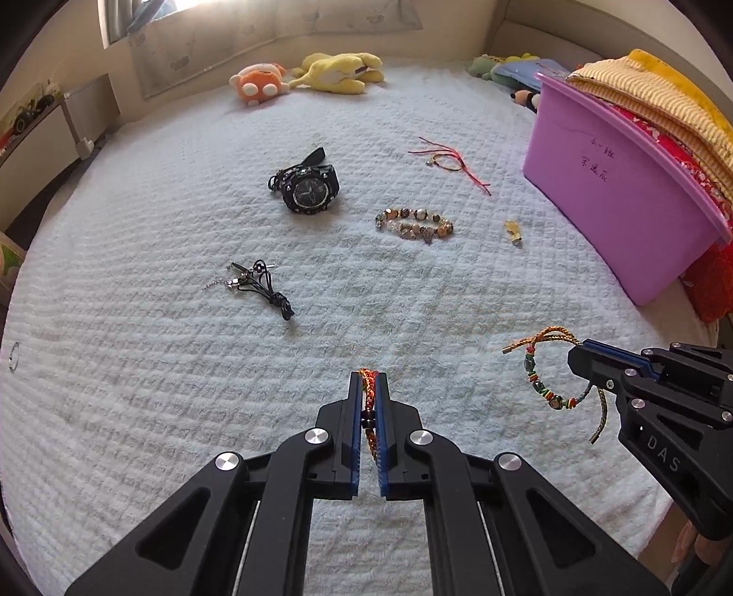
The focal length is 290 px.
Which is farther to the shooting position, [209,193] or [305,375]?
[209,193]

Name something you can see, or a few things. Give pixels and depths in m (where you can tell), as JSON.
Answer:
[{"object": "thin ring", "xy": [14, 356]}, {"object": "black cord necklace", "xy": [261, 284]}, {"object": "black watch", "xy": [307, 188], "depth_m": 0.299}, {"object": "braided orange-yellow cord bracelet", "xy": [368, 408]}, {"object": "stone-bead bracelet", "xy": [415, 223]}, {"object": "purple plastic tub", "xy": [615, 202]}]

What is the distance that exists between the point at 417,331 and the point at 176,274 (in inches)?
9.97

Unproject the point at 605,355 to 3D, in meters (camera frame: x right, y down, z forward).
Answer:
(0.135, 0.031, 0.118)

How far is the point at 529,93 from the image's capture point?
0.66 meters

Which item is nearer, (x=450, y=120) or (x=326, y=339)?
(x=326, y=339)

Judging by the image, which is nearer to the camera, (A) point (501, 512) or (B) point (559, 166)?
(A) point (501, 512)

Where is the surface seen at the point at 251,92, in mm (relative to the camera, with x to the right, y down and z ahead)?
(-275, -495, 513)

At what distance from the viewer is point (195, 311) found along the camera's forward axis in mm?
237

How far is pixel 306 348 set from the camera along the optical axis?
0.727 ft

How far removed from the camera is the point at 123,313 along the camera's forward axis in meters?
0.23

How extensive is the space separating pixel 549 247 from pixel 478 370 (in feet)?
0.68

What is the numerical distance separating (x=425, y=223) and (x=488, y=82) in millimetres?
1052

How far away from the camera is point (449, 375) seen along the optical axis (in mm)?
212

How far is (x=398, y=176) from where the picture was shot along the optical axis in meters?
0.36

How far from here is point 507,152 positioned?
444 millimetres

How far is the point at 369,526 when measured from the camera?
14.8cm

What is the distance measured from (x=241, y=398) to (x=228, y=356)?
38mm
